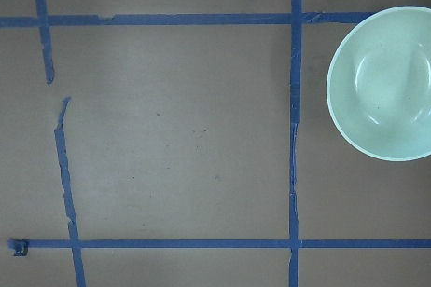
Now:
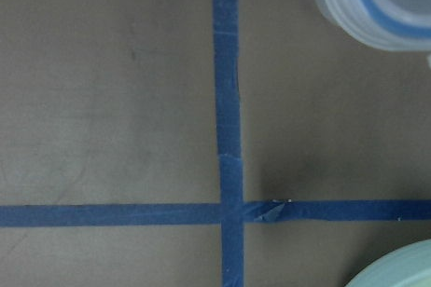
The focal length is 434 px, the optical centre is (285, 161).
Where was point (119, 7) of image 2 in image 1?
out of view
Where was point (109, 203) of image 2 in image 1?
[241, 13]
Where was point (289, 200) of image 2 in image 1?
[323, 12]
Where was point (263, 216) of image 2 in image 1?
[311, 20]
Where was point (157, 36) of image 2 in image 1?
out of view
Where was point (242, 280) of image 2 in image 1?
[300, 54]
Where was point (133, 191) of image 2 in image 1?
[252, 7]
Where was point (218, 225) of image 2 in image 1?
[290, 24]
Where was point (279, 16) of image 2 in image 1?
out of view
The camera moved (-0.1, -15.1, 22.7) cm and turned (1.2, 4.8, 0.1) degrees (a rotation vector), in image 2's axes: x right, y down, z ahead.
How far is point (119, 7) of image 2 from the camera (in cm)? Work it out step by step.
Same point in image 1: out of view, so can't triangulate
Depth ≈ 16.8 cm
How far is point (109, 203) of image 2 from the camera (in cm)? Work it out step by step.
Same point in image 1: (241, 13)
Lens distortion: small
Without the rotation = (241, 13) rotated by (-1.2, -4.8, -0.1) degrees = (204, 21)
Shift in y = 21 - 203 = -182 px
Pixels from centre = 21 - 161 = -140 px
Depth = (focal length * move down - pixels from centre * move ahead) / shift = (434 * (-15.1) - (-140) * 22.7) / (-182) = (-6553.4 - (-3178)) / (-182) = -3375.4 / (-182) = 18.5 cm
